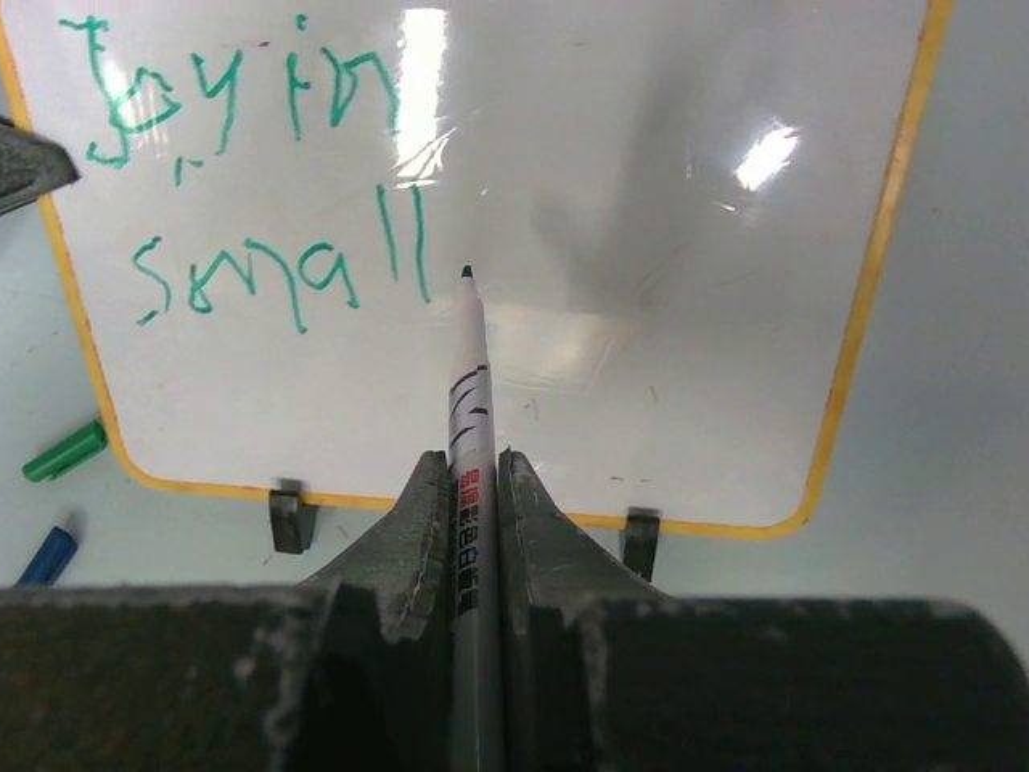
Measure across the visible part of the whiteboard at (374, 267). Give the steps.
Actual size ≈ 30.0 cm
Edge pixels: (60, 267), (878, 267)
Size in the image = 878 − 60 = 818 px
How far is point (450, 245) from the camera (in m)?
0.244
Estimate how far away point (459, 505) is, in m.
0.111
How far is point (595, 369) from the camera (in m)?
0.258
